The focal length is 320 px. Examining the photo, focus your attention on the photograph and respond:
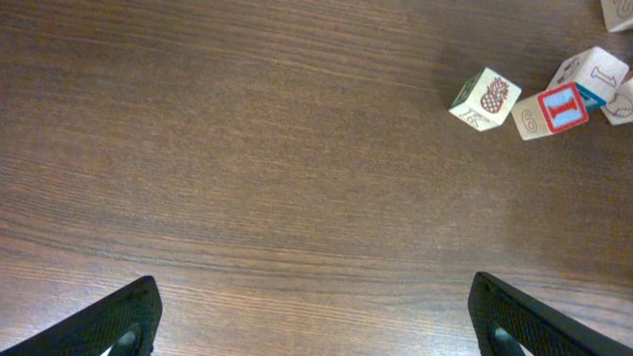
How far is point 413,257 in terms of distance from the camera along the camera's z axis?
0.815ft

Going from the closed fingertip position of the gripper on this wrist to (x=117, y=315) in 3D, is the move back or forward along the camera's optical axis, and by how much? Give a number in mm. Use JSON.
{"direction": "back", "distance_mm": 20}

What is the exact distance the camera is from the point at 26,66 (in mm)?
247

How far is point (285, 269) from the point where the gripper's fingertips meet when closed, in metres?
0.156

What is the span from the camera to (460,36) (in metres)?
0.256

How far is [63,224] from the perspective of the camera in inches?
9.54

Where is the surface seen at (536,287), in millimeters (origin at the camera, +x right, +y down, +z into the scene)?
(172, 85, 250)

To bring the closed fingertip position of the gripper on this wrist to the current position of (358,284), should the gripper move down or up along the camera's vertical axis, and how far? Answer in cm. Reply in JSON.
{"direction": "down", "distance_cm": 4.7}

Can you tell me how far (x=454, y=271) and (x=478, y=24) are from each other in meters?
0.199

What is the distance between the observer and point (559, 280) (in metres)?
0.251

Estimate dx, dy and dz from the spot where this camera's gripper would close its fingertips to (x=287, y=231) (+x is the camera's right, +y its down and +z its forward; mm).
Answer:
(-22, 7, 151)

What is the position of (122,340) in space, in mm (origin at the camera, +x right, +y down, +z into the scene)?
(-49, 41, 80)

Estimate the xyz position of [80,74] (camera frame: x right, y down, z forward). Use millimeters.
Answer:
(-184, -81, 247)

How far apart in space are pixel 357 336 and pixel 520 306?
0.196 metres

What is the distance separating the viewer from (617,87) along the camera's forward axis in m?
0.227

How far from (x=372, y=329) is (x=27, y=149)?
0.299 metres

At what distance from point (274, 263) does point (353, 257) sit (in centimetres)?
6.1

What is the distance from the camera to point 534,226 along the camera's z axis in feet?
0.827

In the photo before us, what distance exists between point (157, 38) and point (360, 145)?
0.180 m

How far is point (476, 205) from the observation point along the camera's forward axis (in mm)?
251

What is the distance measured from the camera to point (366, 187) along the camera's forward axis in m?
0.250

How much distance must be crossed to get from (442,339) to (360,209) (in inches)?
4.70
